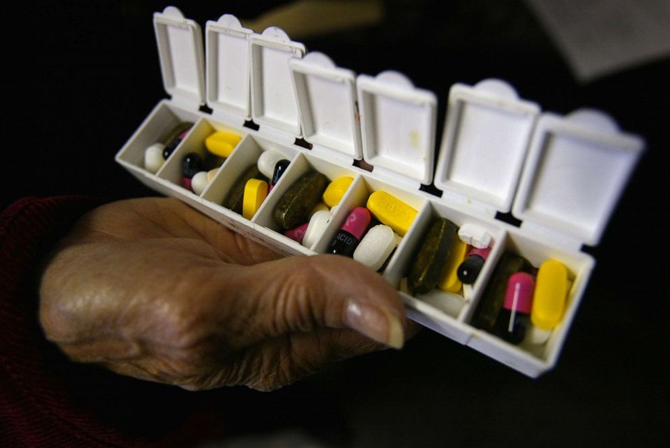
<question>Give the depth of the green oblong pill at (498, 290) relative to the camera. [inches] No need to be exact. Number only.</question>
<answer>5</answer>
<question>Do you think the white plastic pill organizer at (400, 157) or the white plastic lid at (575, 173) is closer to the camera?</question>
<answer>white plastic lid</answer>
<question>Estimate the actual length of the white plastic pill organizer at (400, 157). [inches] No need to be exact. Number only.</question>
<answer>5</answer>
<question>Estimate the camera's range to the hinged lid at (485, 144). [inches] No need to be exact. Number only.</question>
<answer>5</answer>
